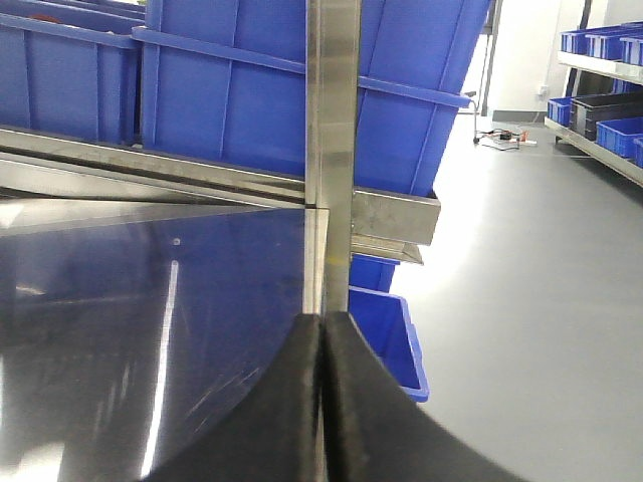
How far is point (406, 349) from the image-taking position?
111.5cm

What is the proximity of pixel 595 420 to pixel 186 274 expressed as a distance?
1337 millimetres

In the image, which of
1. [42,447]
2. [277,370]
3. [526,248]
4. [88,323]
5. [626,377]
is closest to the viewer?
[277,370]

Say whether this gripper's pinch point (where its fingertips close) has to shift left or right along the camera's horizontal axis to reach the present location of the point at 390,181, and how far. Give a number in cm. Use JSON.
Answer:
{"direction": "right", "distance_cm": 10.5}

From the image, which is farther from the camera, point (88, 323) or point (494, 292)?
point (494, 292)

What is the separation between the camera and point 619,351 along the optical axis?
1664mm

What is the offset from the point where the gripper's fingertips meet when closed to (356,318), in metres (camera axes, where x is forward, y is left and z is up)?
(1.122, -0.087, -0.207)

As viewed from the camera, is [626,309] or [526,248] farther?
[526,248]

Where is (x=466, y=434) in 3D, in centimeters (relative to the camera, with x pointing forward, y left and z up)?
(134.1, -38.9, -56.4)

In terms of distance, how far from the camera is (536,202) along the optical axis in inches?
115.17

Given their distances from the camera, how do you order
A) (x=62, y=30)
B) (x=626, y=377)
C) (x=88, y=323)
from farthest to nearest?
(x=626, y=377) → (x=62, y=30) → (x=88, y=323)

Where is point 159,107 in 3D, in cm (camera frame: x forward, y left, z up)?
(72.6, 23.5, 16.9)

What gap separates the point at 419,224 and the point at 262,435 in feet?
2.247

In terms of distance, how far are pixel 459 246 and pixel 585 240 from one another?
0.634 m

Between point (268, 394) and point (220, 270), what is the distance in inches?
17.07

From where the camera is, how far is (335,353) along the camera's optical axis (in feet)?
0.314

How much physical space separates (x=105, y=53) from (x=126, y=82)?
4.6 cm

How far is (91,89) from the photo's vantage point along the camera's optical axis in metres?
0.715

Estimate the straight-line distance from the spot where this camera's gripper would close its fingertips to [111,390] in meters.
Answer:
0.274

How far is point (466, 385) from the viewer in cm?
151.1

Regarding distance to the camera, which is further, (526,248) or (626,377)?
(526,248)

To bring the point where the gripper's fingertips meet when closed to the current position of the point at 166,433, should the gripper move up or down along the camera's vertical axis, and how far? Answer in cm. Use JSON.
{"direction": "down", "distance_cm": 9.8}

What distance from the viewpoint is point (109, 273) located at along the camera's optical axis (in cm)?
48.9

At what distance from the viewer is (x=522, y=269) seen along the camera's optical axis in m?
2.190

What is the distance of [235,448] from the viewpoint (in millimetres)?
65

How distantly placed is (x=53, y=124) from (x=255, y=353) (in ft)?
1.814

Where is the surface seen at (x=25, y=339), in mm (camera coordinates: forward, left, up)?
(386, 227, -89)
